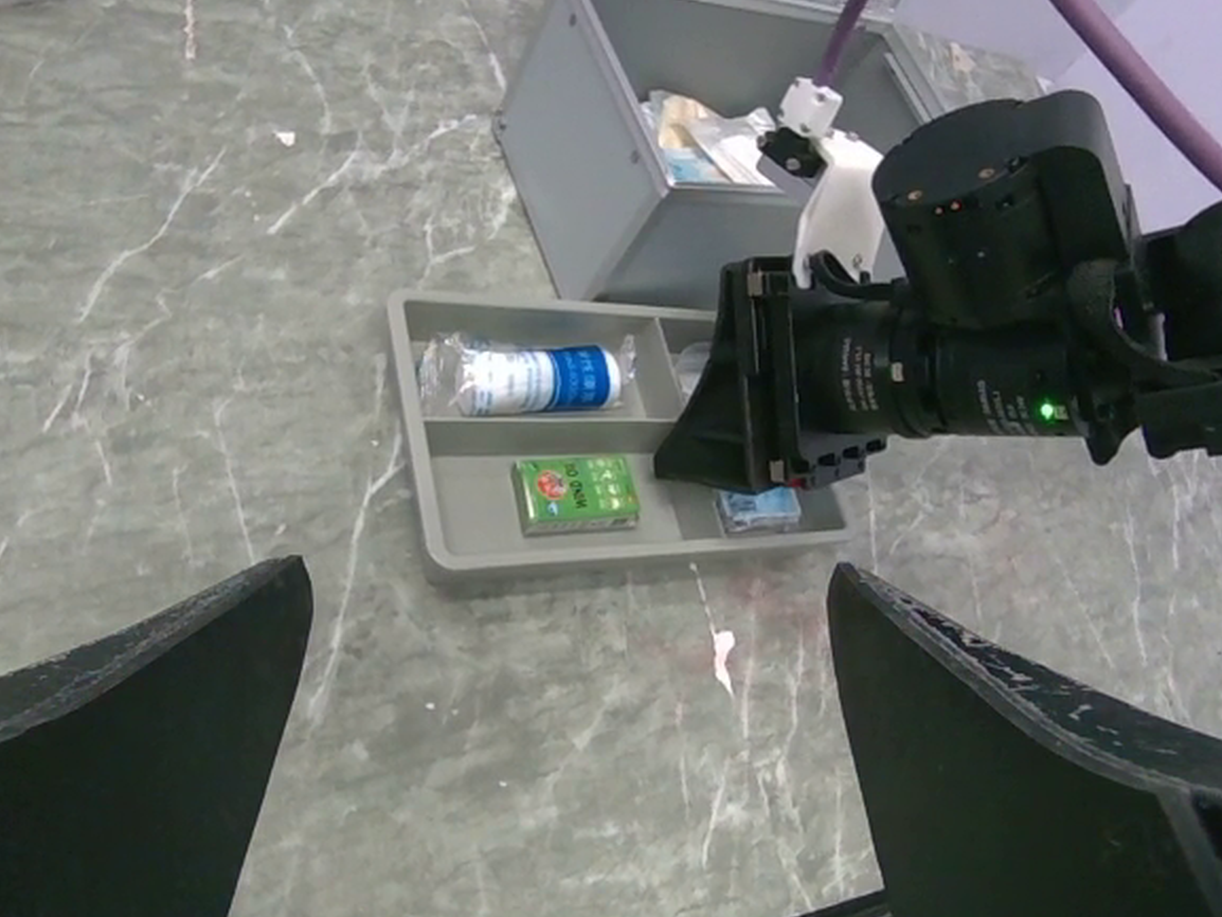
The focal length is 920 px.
Query: With the gripper opened to 80 mm, will the green box fit between the fingers?
Result: Yes.
Query: Tell me the distance from the viewpoint to the green box. Use a full sentence.
Result: The depth at the green box is 439 mm.
Query: The length of the green box is what? Use a full sentence.
Result: In real life, the green box is about 59 mm long.
